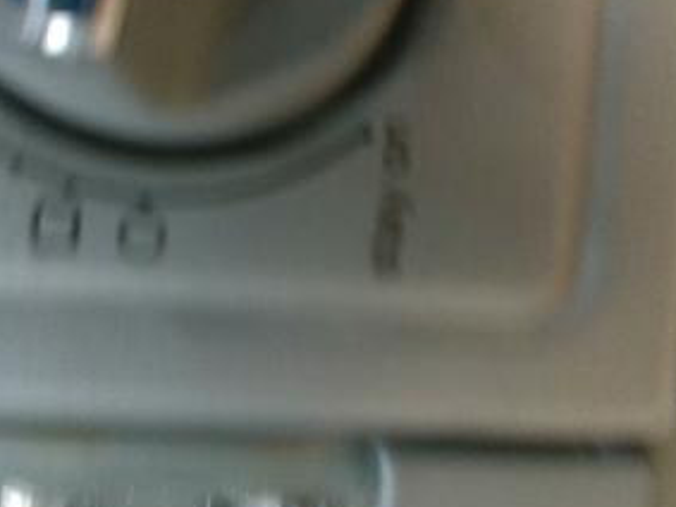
Please compute the straight-line distance between the surface at (309, 316) and the surface at (41, 84). Round it. Answer: Roughly 1 inch
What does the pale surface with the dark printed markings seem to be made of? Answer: It seems to be made of smooth plastic.
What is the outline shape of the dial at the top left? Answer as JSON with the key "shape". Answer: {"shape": "round"}
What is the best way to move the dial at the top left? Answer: Grip it and turn gently.
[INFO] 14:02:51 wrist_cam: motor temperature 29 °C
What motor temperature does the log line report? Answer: 29 °C
Camera distance of the surface at (509, 185)? Round it. Answer: Roughly 2 inches
